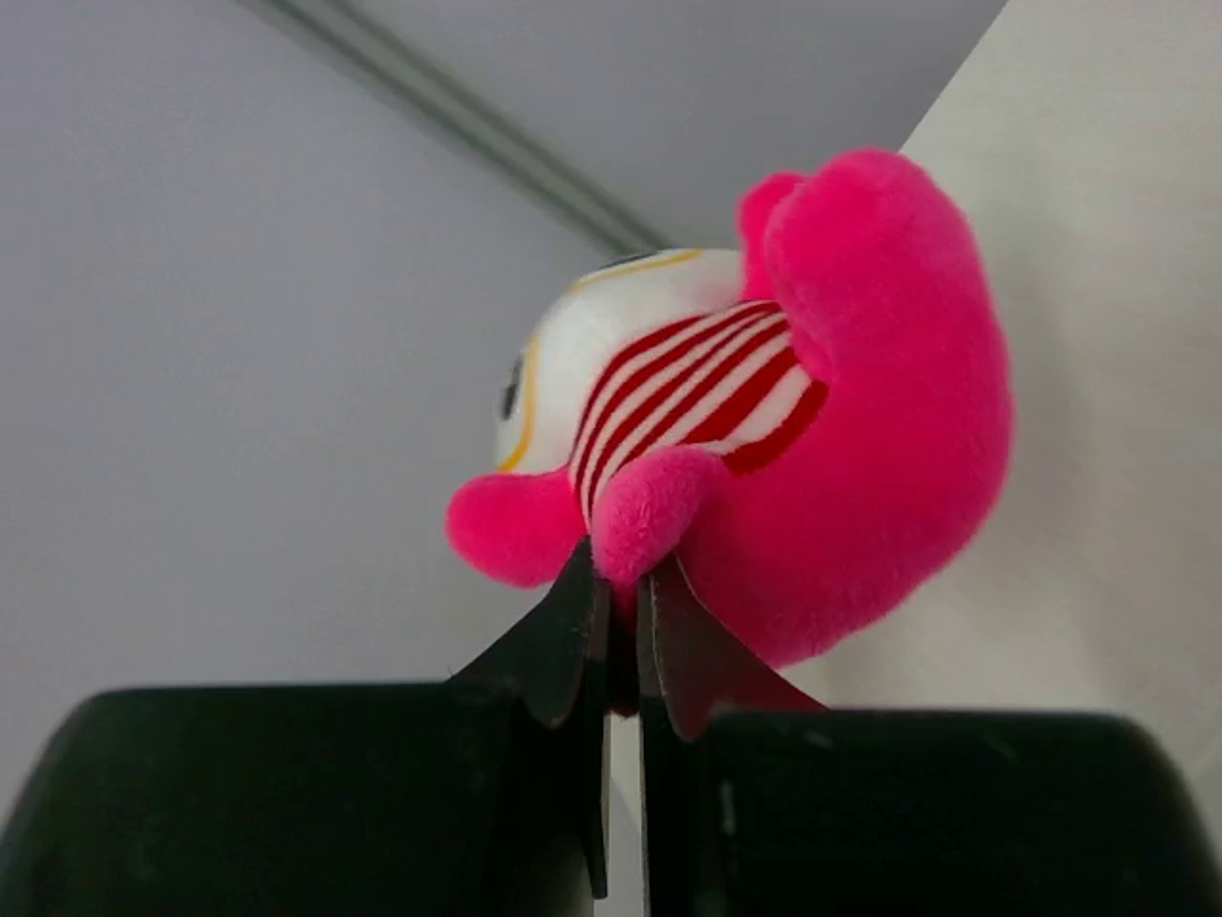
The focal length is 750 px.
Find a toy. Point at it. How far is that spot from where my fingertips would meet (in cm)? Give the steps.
Where the fingertips would meet: at (625, 556), depth: about 14.9 cm
Toy: at (783, 411), depth: about 13.8 cm
Ahead = object depth - fingertip depth = 13.8 - 14.9 = -1.1 cm
Right of the fingertips: about 2.9 cm
Down from the fingertips: about -2.8 cm
Total distance = sqrt(ahead^2 + right^2 + down^2) = sqrt((-1.1)^2 + 2.9^2 + (-2.8)^2) = 4.2 cm
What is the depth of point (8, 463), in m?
0.286
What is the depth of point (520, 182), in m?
0.559
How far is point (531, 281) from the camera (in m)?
0.536
